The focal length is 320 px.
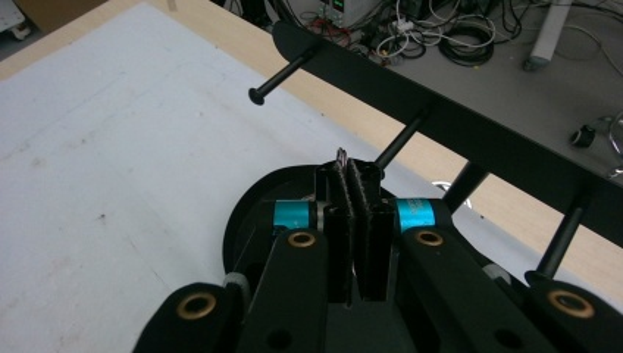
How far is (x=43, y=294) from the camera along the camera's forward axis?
11.70 inches

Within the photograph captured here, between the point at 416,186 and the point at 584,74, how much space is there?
139.1 cm

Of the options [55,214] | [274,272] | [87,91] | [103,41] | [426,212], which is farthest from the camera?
[103,41]

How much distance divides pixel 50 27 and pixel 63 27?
1.373 metres

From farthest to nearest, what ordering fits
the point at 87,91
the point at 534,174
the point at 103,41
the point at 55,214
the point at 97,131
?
the point at 103,41 > the point at 87,91 > the point at 97,131 > the point at 55,214 > the point at 534,174

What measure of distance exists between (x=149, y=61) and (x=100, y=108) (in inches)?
3.72

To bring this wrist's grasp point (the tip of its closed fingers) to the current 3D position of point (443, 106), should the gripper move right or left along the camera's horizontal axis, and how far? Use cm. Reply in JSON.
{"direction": "right", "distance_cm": 4.7}

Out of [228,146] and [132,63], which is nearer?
[228,146]

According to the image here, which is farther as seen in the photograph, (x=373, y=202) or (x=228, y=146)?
(x=228, y=146)

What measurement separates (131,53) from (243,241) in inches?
13.52

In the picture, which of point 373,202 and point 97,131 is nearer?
point 373,202

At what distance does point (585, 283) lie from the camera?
0.926 feet

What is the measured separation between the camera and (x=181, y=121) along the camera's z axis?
15.31 inches

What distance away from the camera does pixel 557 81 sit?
48.71 inches

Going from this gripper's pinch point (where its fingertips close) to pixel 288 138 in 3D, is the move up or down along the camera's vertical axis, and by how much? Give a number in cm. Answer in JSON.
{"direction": "up", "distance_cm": 4.8}

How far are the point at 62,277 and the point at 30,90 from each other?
29.0 cm

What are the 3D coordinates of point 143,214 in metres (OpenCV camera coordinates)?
(-0.175, 0.040, 0.331)

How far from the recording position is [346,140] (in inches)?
14.11

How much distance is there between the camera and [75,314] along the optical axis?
287mm

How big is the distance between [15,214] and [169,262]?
7.55 inches

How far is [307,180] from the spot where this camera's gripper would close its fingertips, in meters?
0.216

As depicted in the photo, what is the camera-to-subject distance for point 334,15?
140.6 cm

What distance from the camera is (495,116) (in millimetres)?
1190

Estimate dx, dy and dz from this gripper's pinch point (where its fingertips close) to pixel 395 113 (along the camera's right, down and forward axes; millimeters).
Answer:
(32, -36, 42)

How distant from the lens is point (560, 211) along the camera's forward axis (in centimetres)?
12.9

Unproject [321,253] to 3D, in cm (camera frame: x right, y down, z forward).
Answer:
(0.2, 1.6, 6.8)

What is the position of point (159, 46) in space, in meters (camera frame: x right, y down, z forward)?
(-0.221, -0.188, 0.462)
